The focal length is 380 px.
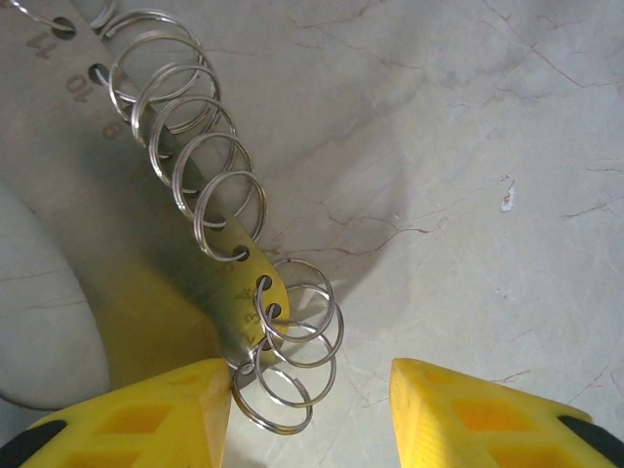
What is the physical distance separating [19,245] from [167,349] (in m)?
0.040

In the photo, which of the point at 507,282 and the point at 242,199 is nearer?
the point at 242,199

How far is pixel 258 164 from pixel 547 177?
112mm

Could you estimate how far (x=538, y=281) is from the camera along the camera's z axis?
14.9 centimetres

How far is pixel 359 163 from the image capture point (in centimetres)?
11.2

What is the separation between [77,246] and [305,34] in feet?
0.254

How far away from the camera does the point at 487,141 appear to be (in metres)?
0.130

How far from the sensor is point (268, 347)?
103 mm

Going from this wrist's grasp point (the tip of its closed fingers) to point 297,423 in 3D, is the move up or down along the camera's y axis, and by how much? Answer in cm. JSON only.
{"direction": "down", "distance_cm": 2.2}

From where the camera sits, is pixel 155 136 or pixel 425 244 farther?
pixel 425 244

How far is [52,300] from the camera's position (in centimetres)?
8.6

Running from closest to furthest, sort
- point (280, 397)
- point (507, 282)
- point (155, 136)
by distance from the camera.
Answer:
point (155, 136) → point (280, 397) → point (507, 282)

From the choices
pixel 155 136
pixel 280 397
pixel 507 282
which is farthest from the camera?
pixel 507 282

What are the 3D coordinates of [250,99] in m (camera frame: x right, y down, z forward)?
(-0.014, -0.034, 0.097)

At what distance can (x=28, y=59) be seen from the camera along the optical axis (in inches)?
3.10

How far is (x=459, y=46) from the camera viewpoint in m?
0.120

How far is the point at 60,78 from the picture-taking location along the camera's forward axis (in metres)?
0.081

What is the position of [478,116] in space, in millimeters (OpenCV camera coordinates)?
(57, -40, 127)

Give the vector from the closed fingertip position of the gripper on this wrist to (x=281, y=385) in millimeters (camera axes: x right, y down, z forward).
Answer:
(-8, 8, 18)

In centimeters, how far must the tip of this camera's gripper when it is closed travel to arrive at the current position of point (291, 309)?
2.2

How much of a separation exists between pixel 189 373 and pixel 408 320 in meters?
0.073

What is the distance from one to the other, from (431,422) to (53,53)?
0.343 ft

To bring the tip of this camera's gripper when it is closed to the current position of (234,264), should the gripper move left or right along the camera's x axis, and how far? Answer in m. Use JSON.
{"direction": "left", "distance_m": 0.019}

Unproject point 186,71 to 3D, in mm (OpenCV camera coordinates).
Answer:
(-29, -39, 91)

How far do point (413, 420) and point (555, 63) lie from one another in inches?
5.35

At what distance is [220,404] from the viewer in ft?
0.281
